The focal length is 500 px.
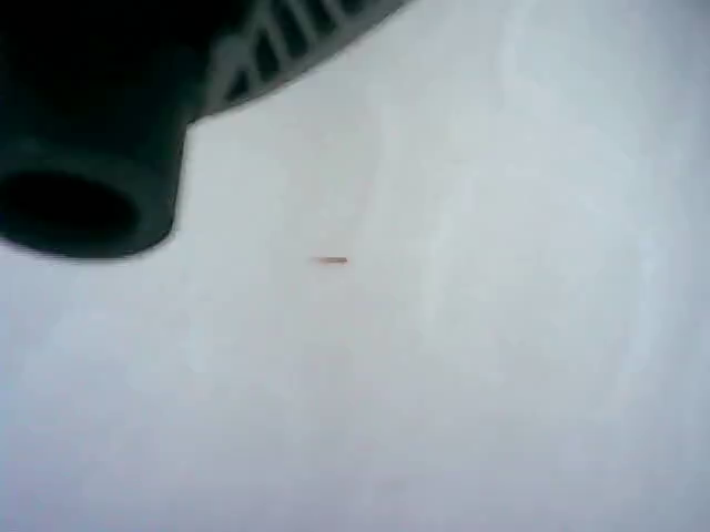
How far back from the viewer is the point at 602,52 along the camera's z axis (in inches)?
8.22

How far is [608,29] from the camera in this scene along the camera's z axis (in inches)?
8.11

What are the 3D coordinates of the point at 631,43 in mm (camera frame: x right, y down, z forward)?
(116, -88, 207)

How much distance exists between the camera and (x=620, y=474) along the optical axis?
262 mm

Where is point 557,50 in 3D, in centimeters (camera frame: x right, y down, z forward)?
(8.7, -8.6, 21.0)

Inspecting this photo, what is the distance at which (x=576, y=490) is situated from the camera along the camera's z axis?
26.6cm

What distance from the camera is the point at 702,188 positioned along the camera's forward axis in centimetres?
22.1

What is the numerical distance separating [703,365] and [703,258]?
0.05m

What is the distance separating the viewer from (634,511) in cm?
26.7

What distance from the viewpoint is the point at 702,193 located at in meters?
0.22

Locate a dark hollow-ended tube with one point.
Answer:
(83, 166)

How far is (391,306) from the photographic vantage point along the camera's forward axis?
0.25 metres
